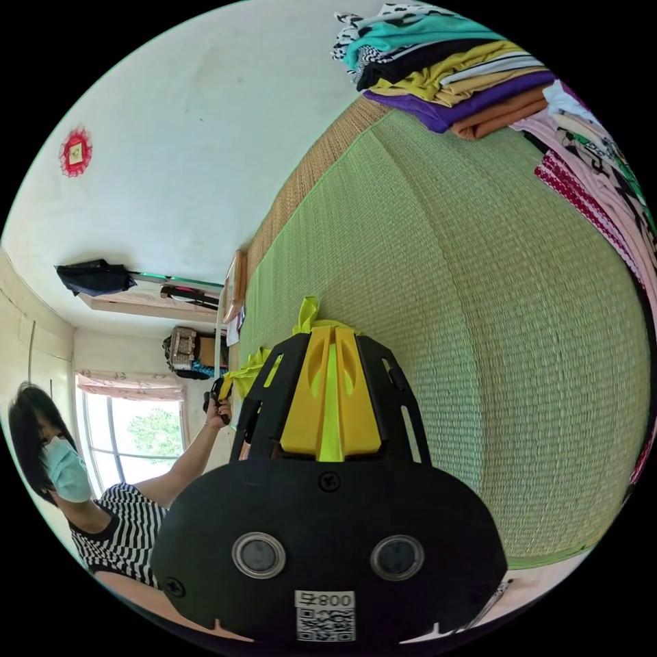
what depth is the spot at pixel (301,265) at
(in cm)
It's about 51 centimetres away.
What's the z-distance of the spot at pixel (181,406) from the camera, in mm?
2653 millimetres, roughly.
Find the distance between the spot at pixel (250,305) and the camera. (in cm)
It's roughly 92 centimetres from the lens.
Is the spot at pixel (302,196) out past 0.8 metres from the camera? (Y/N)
N
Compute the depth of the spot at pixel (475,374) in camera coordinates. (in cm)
Depth: 17 centimetres.
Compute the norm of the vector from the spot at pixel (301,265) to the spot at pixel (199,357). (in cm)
Estimated: 277 centimetres.
